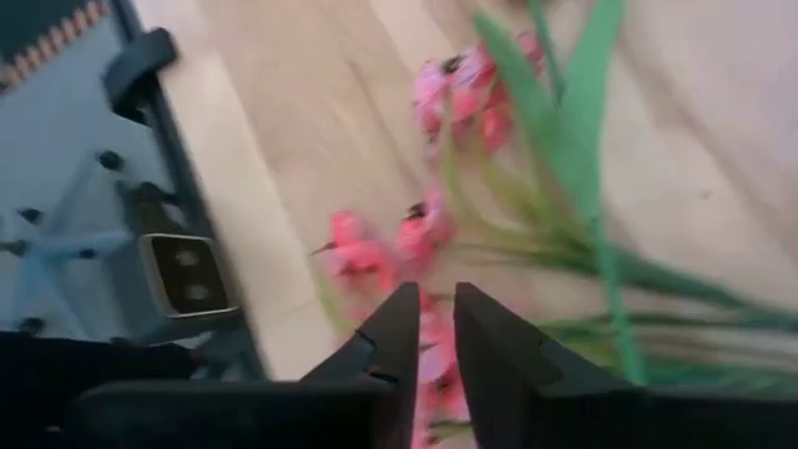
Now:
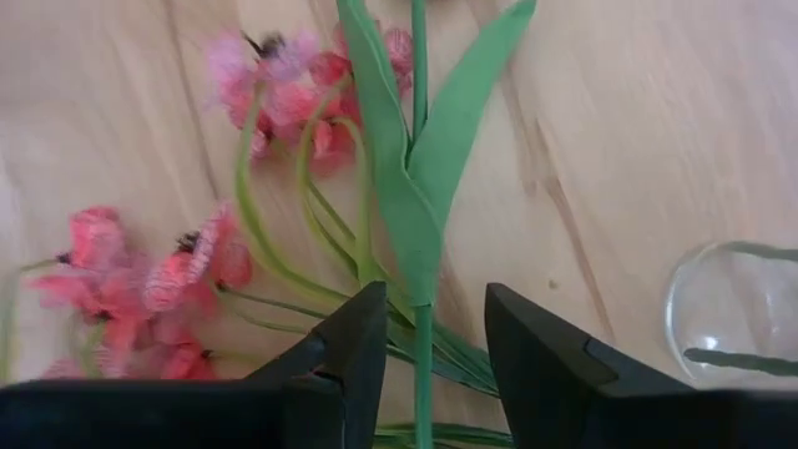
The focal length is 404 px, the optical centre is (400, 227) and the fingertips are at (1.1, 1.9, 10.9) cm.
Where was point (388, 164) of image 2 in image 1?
[543, 123]
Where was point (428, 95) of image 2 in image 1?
[560, 68]
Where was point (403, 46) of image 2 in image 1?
[531, 42]
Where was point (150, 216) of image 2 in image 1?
[373, 208]
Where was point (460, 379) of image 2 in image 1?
[641, 278]
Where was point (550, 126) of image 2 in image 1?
[664, 66]
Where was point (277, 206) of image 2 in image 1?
[466, 179]
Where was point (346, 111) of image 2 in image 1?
[499, 99]
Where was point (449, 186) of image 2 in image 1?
[593, 129]
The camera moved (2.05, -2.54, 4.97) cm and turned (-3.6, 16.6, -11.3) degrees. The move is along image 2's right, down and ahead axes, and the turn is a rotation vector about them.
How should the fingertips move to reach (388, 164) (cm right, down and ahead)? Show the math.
Same point in image 1: (543, 123)
Lens distortion: small
Corrected for the turn = (543, 123) rotated by (3.6, -16.6, 11.3) degrees = (441, 121)
Parallax in x = 441 − 388 = 53 px
Pixels from centre = 441 − 400 = 41 px
Depth = (focal length × move right − pixels from centre × move ahead) ÷ parallax = (404 × 2.05 − 41 × 4.97) ÷ 53 = (828.2 − 203.77) ÷ 53 = 624.43 ÷ 53 = 11.8 cm
Right of the camera = (x − centre x) × depth ÷ focal length = (388 − 400) × 11.8 ÷ 404 = -0.4 cm
Down from the camera = (y − centre y) × depth ÷ focal length = (164 − 227) × 11.8 ÷ 404 = -1.8 cm
From the fingertips = (right, down, depth) − fingertips = (-0.4, -1.8, 11.8) − (1.1, 1.9, 10.9) = (-1.5, -3.7, 0.9) cm
Is that point where the fingertips would close? no
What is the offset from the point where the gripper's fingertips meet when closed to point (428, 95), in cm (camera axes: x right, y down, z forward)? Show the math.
Same point in image 1: (560, 68)
Lens distortion: small
Corrected for the turn = (560, 68) rotated by (3.6, -16.6, 11.3) degrees = (466, 73)
Parallax in x = 466 − 428 = 38 px
Pixels from centre = 466 − 400 = 66 px
Depth = (focal length × move right − pixels from centre × move ahead) ÷ parallax = (404 × 2.05 − 66 × 4.97) ÷ 38 = (828.2 − 328.02) ÷ 38 = 500.18 ÷ 38 = 13.2 cm
Right of the camera = (x − centre x) × depth ÷ focal length = (428 − 400) × 13.2 ÷ 404 = 0.9 cm
Down from the camera = (y − centre y) × depth ÷ focal length = (95 − 227) × 13.2 ÷ 404 = -4.3 cm
From the fingertips = (right, down, depth) − fingertips = (0.9, -4.3, 13.2) − (1.1, 1.9, 10.9) = (-0.2, -6.2, 2.3) cm
Is that point where the fingertips would close? no
